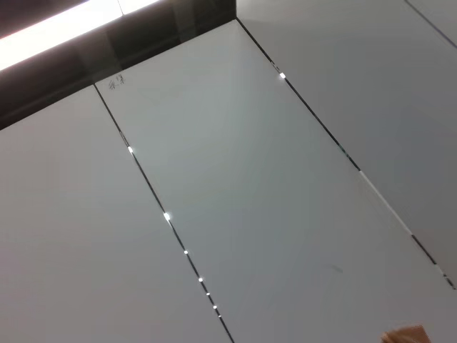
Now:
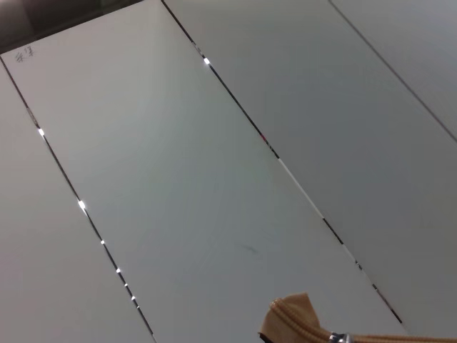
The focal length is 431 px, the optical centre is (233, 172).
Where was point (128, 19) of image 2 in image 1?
[208, 41]
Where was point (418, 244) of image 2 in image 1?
out of view
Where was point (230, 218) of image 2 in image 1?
[309, 231]
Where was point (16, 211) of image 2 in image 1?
[110, 223]
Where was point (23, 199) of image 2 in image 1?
[115, 211]
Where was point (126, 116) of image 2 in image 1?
[206, 133]
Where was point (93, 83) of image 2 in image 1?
[176, 103]
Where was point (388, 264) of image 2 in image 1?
out of view
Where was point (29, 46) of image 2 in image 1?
[120, 75]
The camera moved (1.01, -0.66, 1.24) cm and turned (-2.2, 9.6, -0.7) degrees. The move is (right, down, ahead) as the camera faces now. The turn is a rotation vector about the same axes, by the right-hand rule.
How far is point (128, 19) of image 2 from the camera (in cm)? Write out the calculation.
Same point in image 1: (208, 41)
Lens distortion: small
With the camera's turn undone = (208, 41) rotated by (2.2, -9.6, 0.7) degrees = (135, 18)
Parallax in x = 135 − 128 = 7 px, too small to triangulate
Depth ≈ 99.3 cm
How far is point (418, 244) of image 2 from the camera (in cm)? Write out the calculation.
Same point in image 1: out of view, so can't triangulate
Depth ≈ 82.5 cm
